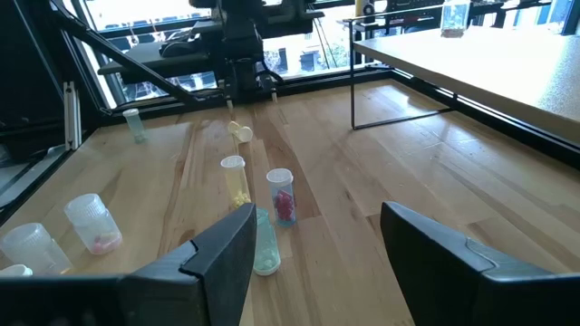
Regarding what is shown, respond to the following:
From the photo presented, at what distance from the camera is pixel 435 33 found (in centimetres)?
45.9

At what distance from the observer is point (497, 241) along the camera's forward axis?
11.16 inches

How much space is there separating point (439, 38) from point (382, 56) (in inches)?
4.41

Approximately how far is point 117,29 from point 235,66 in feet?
8.568

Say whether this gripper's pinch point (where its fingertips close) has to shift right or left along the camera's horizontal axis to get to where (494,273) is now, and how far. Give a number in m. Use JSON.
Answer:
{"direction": "right", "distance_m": 0.030}

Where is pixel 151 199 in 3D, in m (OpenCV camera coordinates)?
(-0.198, 0.050, 0.402)

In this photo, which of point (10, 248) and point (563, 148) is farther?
point (563, 148)

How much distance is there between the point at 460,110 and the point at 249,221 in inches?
22.61

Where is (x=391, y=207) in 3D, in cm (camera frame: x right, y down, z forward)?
(3.3, 1.5, 9.9)

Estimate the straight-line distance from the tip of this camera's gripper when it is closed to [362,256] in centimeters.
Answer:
19.7

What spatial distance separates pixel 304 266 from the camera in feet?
0.922

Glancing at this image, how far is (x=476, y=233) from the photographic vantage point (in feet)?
0.967

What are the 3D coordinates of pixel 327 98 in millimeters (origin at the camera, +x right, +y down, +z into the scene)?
(76, -154, 690)

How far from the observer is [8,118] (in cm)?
64.8

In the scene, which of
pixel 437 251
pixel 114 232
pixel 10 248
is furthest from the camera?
pixel 114 232

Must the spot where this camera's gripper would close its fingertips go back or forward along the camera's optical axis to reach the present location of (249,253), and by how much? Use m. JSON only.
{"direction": "back", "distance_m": 0.017}

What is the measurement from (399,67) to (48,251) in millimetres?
412

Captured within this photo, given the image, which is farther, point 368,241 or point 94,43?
point 94,43

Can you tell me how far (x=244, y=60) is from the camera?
67.1 cm

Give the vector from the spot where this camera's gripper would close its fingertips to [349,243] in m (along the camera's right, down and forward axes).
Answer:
(0.045, 0.063, 0.191)

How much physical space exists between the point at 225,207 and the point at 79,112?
479mm

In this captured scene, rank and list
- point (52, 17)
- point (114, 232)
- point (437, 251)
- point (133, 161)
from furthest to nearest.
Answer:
1. point (52, 17)
2. point (133, 161)
3. point (114, 232)
4. point (437, 251)

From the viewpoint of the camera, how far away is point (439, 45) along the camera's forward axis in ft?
1.218

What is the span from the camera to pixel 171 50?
3.166 feet

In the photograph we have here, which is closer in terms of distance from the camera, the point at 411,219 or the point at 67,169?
the point at 411,219

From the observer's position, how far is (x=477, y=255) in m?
0.066

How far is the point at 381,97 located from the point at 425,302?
629 mm
